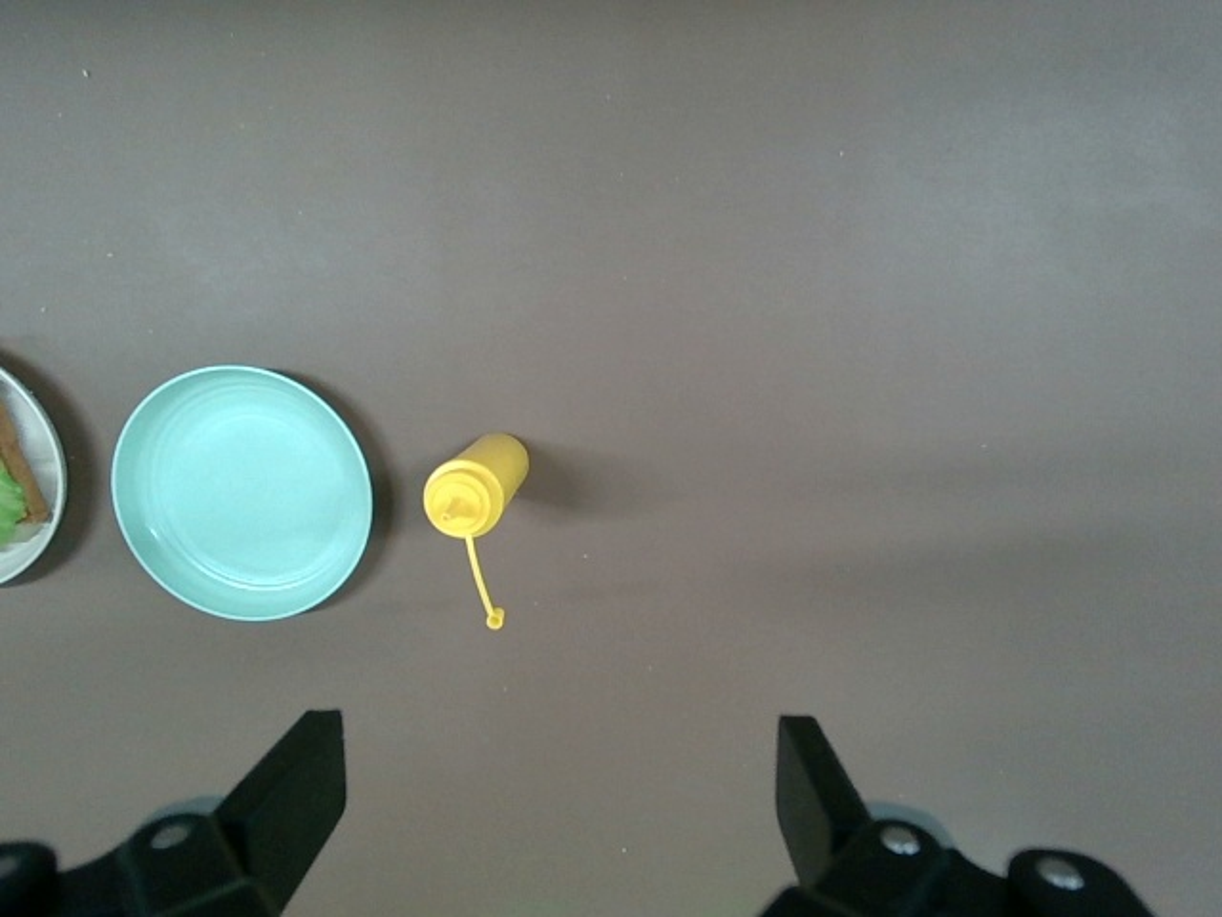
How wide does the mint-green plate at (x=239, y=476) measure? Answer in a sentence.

It's about 19.8 centimetres across.

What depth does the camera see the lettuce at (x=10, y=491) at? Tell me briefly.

Somewhere near 55.8 centimetres.

